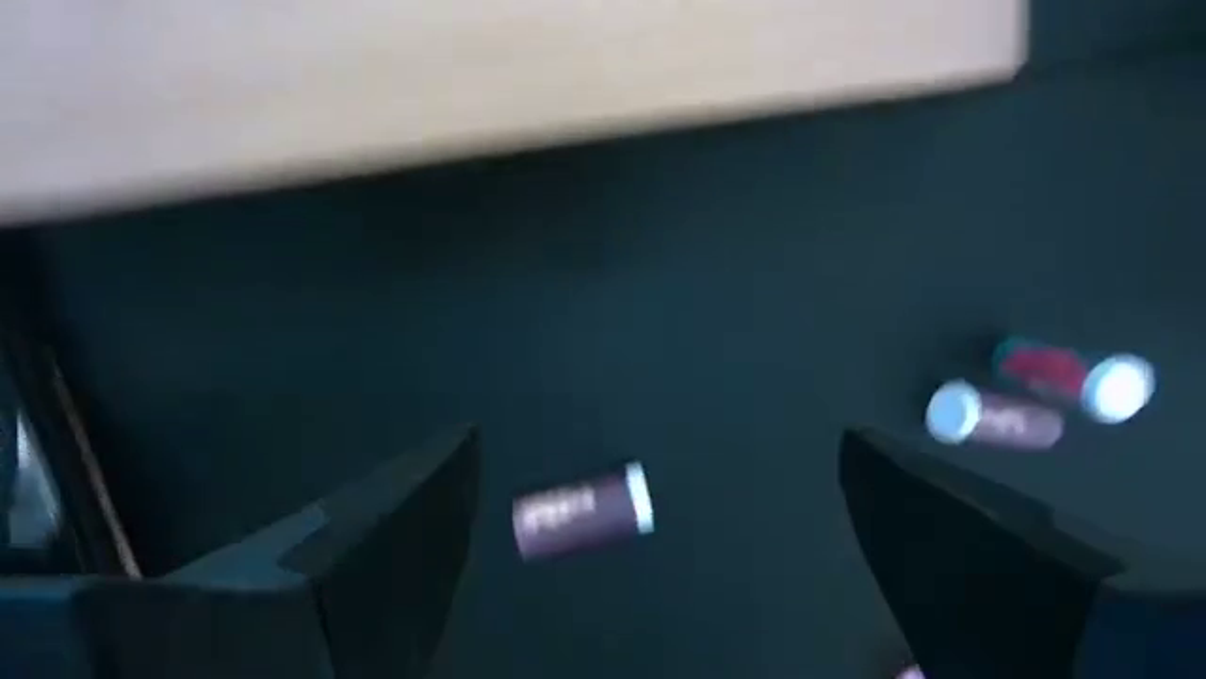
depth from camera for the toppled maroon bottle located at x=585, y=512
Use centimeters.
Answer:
Roughly 28.3 cm from the viewpoint.
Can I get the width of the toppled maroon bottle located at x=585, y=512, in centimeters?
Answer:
About 3.3 cm across.
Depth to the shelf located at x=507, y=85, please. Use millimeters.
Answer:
That's 212 mm.
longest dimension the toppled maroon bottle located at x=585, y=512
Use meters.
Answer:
Maybe 0.065 m.
